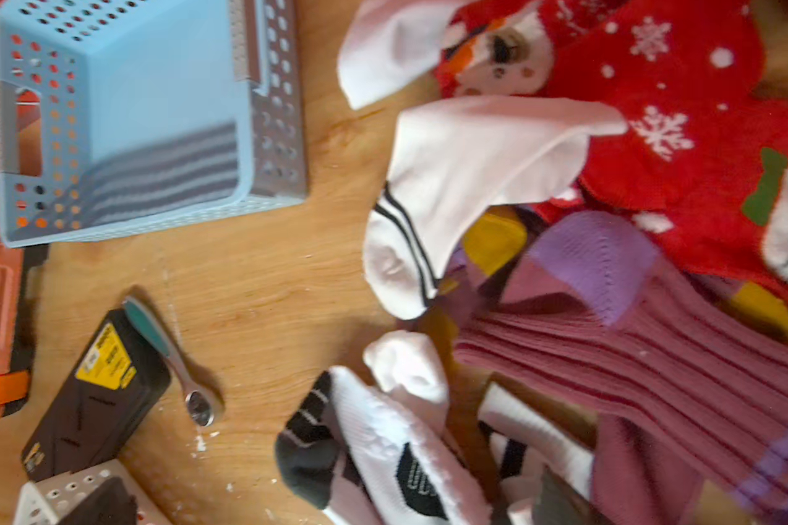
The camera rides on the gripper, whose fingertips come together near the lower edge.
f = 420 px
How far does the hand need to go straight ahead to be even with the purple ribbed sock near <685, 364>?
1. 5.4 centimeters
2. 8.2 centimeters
2. 8.2 centimeters
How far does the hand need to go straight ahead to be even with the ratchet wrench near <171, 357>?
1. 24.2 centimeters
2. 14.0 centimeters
1. 24.2 centimeters
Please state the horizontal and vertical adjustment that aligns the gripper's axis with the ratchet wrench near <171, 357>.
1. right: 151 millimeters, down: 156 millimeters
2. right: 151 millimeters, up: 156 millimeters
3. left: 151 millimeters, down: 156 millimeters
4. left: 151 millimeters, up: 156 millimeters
3. left: 151 millimeters, down: 156 millimeters
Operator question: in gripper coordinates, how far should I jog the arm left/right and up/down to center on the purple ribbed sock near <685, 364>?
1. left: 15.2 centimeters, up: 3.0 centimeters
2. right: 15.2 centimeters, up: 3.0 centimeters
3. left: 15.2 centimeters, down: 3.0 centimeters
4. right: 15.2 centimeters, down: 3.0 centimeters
4. right: 15.2 centimeters, down: 3.0 centimeters
